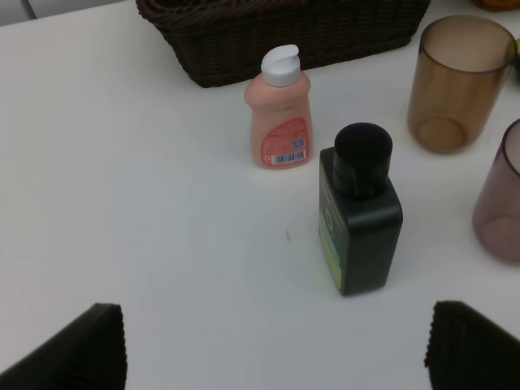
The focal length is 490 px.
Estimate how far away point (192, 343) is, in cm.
36.5
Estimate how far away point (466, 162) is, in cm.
44.5
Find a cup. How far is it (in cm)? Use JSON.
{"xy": [466, 52], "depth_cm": 41.1}
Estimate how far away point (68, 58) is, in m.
0.562
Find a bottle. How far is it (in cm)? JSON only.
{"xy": [360, 205], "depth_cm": 28.9}
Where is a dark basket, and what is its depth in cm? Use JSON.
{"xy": [221, 40], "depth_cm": 46.6}
